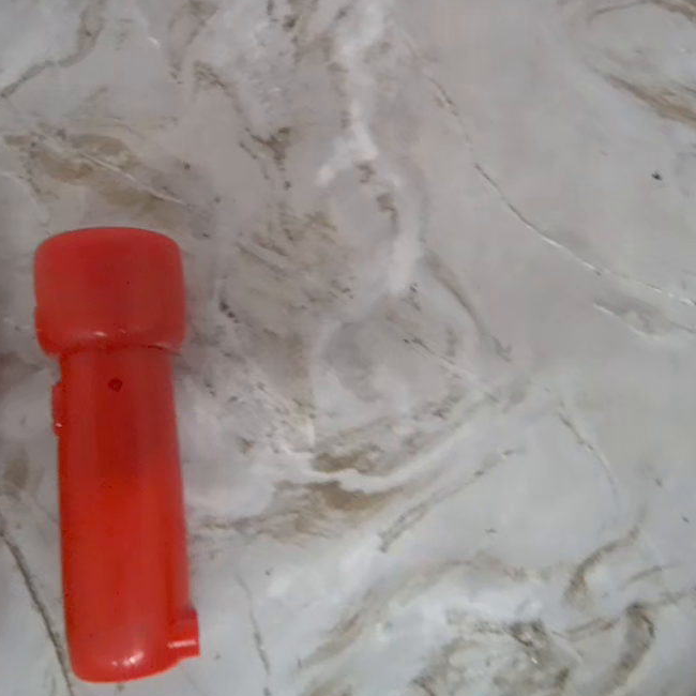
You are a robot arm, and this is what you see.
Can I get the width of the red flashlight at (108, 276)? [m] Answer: 0.034 metres.
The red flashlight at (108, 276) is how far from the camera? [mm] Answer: 208 millimetres.
